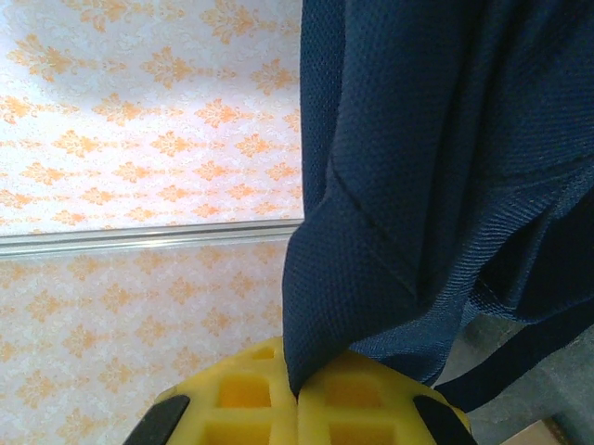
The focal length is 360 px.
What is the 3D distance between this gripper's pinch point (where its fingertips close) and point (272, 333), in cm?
69.5

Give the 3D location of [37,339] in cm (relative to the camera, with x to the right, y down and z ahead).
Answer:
(-46.6, 21.3, 63.6)

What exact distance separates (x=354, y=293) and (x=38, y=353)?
765 mm

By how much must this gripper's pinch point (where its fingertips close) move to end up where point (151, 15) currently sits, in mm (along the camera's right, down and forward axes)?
(-146, -235, 259)

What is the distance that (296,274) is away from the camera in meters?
0.070

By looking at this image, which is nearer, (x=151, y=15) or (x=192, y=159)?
(x=151, y=15)

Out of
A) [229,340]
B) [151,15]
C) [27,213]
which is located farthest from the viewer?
[229,340]

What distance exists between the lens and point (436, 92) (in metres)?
0.059

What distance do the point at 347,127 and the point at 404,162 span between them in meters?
0.011

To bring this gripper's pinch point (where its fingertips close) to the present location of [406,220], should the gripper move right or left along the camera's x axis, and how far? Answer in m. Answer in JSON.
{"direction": "right", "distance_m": 0.018}

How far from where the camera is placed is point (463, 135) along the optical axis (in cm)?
6.5

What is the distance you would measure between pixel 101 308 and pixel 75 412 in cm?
17.5

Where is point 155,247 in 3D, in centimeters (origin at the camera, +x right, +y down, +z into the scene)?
(-30.6, 5.8, 76.2)

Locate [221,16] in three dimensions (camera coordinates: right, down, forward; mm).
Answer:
(-81, -208, 368)

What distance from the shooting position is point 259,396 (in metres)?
0.072

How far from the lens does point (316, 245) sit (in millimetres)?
67

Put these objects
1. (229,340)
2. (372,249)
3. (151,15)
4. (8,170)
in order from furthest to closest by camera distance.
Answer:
(229,340) → (8,170) → (151,15) → (372,249)

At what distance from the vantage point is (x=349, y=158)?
0.063 metres

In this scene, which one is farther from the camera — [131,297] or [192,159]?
[131,297]

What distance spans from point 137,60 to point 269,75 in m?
0.151

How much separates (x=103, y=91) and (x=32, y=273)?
454mm

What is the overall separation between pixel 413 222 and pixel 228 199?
67.1cm

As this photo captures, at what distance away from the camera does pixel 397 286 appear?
0.064 m

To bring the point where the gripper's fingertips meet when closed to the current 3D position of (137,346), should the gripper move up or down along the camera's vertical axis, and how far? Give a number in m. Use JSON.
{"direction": "down", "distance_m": 0.203}

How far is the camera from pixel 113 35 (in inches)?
14.28

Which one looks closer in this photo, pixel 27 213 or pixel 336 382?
pixel 336 382

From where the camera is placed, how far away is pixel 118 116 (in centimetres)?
46.3
